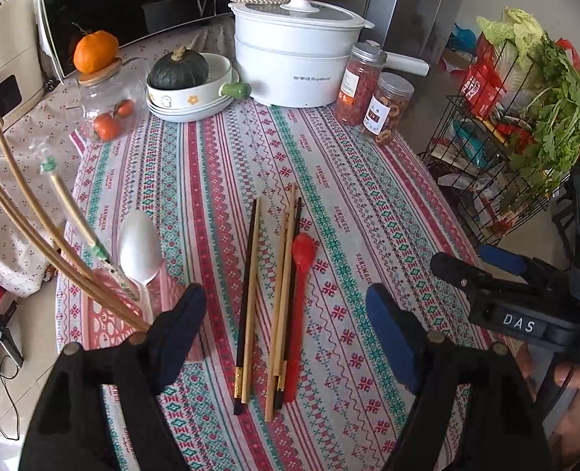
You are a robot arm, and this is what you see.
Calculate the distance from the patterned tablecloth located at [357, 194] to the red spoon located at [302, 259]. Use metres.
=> 0.131
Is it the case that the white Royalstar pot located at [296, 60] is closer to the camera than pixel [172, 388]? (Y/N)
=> N
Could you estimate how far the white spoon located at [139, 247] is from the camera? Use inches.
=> 5.6
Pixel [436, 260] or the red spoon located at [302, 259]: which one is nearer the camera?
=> pixel [436, 260]
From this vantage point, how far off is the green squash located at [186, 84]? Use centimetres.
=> 31.0
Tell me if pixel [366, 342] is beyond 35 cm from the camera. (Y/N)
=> N
